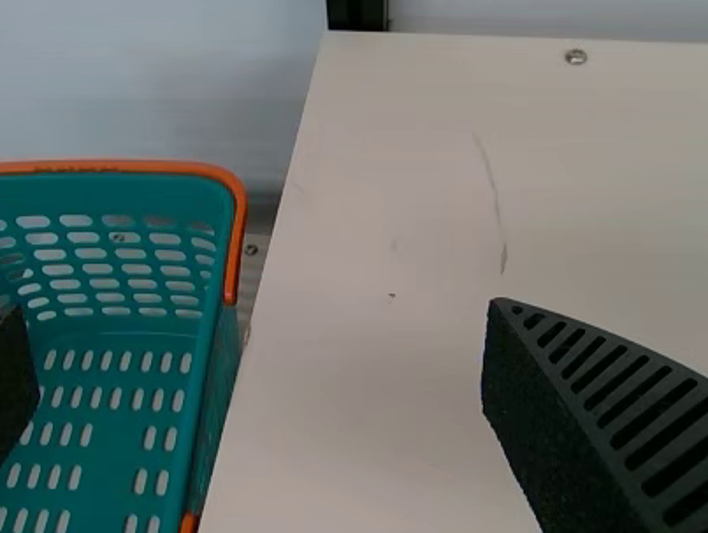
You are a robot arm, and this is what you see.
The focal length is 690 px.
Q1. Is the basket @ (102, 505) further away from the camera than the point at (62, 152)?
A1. no

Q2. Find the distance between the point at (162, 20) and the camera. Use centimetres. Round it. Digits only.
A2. 54

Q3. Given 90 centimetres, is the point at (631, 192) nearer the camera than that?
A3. yes

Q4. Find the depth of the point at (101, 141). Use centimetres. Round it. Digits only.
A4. 65

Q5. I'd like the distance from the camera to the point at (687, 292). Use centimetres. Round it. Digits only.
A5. 39

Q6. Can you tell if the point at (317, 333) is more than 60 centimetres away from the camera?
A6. no

